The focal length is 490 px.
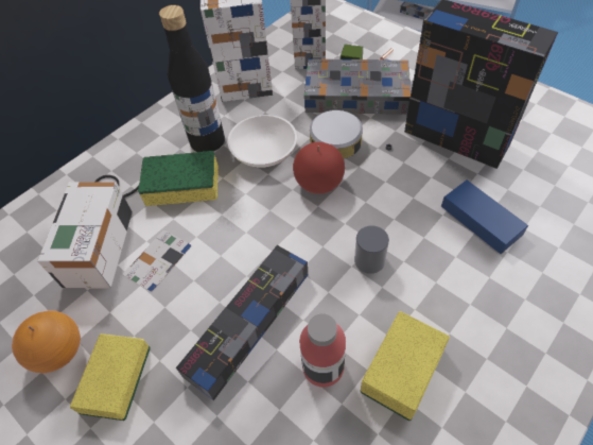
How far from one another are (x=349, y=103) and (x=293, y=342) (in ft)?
1.385

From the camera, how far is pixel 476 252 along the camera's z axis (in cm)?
66.8

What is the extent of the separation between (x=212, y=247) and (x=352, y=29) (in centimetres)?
56.6

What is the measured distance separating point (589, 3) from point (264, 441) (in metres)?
2.712

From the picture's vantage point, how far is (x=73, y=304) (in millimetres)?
657

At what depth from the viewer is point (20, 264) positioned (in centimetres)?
69.8

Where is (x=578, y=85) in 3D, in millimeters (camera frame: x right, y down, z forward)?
(1197, -581, 2041)

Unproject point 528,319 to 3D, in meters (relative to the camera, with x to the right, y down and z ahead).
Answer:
(0.292, 0.121, 0.608)

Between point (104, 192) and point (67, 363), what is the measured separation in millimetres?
225

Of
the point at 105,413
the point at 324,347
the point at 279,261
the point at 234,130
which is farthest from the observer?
the point at 234,130

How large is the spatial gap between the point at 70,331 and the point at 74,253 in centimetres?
9.8

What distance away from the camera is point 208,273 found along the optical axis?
673 millimetres

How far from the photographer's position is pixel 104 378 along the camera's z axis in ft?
1.860

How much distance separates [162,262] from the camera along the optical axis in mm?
686

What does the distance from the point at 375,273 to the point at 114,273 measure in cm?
35.7

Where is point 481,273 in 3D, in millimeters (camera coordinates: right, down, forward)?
(248, 68, 649)

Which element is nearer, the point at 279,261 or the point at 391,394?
the point at 391,394

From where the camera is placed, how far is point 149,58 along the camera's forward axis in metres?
1.165

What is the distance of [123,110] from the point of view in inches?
46.77

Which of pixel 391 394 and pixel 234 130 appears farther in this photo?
pixel 234 130

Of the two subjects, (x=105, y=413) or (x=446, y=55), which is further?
(x=446, y=55)

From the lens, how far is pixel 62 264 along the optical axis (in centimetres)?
62.0

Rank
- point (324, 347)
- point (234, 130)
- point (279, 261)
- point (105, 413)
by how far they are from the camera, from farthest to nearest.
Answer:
1. point (234, 130)
2. point (279, 261)
3. point (105, 413)
4. point (324, 347)
